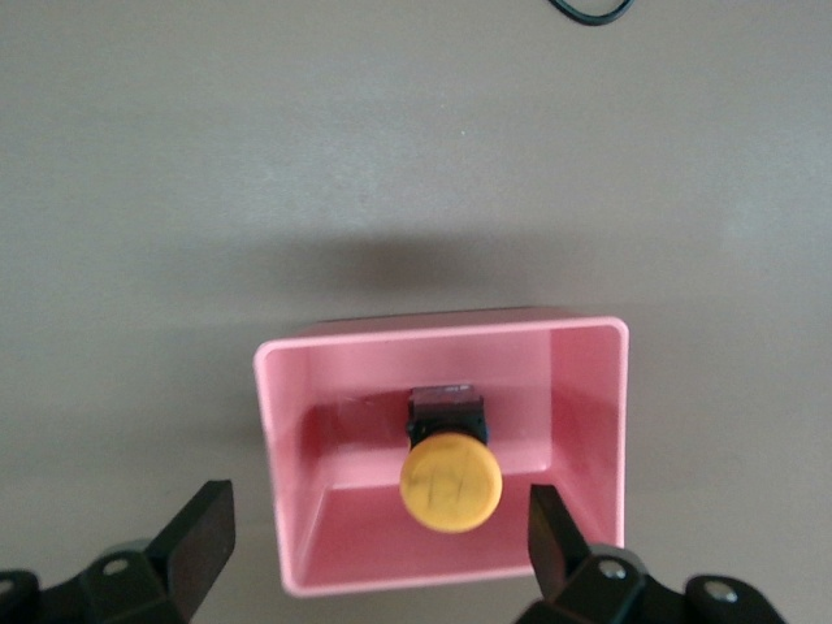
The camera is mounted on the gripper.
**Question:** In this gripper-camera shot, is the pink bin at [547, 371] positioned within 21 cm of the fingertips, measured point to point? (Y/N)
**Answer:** Y

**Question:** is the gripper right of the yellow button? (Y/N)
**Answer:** N

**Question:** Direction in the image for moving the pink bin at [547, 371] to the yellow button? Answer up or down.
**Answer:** down

